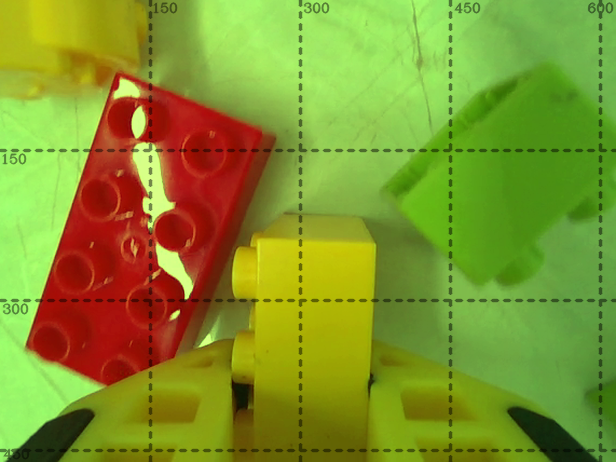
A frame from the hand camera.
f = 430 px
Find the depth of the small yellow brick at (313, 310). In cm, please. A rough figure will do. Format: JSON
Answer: {"result_cm": 7}
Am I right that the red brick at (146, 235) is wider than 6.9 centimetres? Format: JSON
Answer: {"result": false}
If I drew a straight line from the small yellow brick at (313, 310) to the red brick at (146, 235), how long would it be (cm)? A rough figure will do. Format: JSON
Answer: {"result_cm": 4}
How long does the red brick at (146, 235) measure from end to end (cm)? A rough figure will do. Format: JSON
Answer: {"result_cm": 6}
